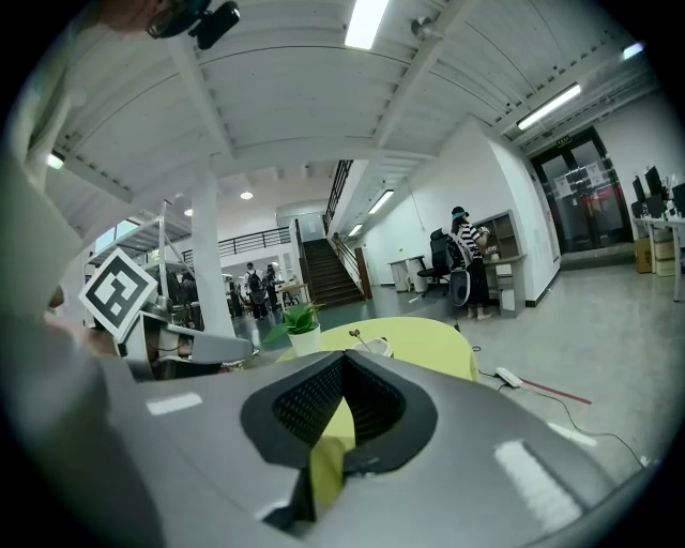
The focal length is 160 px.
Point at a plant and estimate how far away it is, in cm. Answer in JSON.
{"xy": [298, 318], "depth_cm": 48.7}
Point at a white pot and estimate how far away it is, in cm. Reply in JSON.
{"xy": [307, 343], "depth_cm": 49.2}
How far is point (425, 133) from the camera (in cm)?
197.2
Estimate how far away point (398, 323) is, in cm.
62.4
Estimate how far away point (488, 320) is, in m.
1.628
